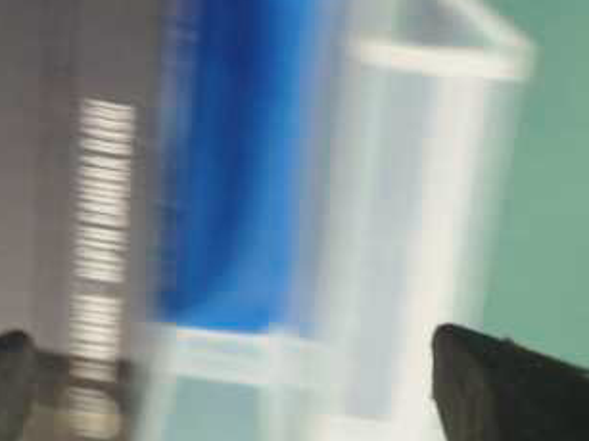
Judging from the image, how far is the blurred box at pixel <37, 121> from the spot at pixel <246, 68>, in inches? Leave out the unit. 4
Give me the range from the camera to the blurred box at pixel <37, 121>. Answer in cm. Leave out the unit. 25
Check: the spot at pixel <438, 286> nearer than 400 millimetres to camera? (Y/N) Y.
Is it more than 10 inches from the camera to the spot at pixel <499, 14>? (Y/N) Y.
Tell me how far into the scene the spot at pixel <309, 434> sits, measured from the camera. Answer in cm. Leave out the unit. 23
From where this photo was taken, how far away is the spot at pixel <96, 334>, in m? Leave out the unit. 0.27
